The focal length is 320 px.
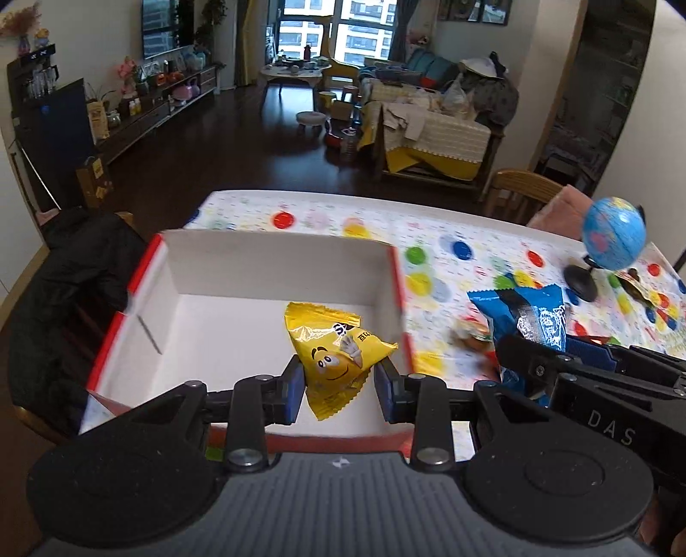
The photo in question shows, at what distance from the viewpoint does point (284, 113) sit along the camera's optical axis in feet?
9.95

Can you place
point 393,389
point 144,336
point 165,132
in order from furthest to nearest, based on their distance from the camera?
point 165,132
point 144,336
point 393,389

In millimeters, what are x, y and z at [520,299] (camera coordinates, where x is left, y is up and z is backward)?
(-107, -8, -169)

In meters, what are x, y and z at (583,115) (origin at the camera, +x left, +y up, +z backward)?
(-3.232, 2.257, -2.887)

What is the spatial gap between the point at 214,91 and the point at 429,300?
14.439 feet

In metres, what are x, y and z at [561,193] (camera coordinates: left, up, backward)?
(-0.698, 0.290, -0.805)

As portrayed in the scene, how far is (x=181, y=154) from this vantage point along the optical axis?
2.23 metres

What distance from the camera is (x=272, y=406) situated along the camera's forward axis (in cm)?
9.6

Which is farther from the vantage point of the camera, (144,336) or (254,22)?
(254,22)

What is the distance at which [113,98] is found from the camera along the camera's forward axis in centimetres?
191.0

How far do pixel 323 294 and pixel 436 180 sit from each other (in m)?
1.88

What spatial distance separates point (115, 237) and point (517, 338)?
61.7 centimetres

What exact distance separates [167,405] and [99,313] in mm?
554

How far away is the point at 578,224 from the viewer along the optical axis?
0.78 metres

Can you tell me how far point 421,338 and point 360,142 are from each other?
182.9 centimetres

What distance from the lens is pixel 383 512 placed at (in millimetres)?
45

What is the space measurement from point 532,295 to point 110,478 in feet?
0.69

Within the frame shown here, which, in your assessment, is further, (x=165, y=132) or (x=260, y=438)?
(x=165, y=132)

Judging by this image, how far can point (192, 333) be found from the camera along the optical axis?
36.9 centimetres

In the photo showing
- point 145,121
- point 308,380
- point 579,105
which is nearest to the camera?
point 308,380

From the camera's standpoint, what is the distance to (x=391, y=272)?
335 mm

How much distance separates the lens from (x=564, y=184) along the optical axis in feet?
8.92

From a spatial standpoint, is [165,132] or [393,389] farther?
[165,132]
